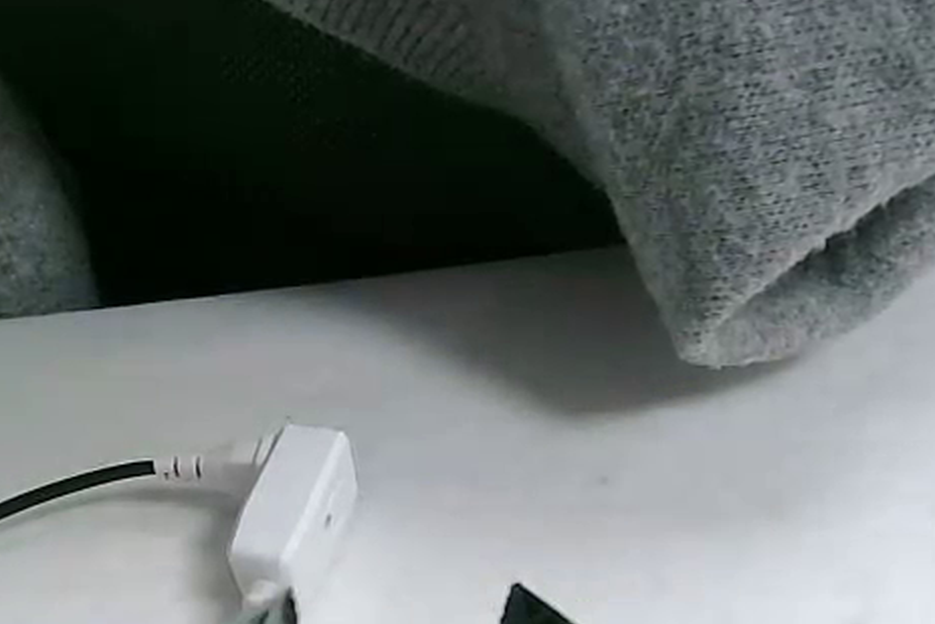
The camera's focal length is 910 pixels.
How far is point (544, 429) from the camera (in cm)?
27.1
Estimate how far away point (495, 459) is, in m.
0.265
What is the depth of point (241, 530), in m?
0.231
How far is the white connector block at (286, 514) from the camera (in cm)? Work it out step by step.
Actual size ≈ 2.8 cm
Edges: (247, 500), (342, 534)
Size in the image = √((342 − 247)² + (534 − 500)²) = 101 px
Distance from the camera = focal length × actual size ÷ size in the image = 910 × 2.8 ÷ 101 = 25.2 cm
